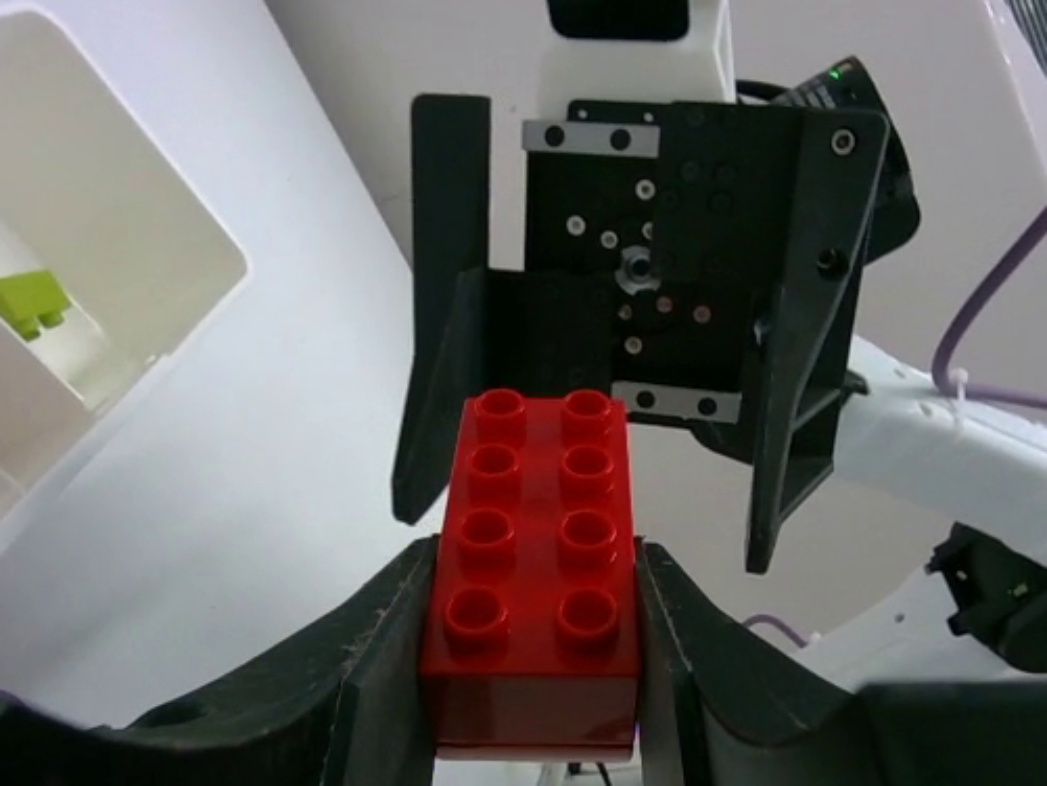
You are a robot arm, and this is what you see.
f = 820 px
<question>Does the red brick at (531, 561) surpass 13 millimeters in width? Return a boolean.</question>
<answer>true</answer>
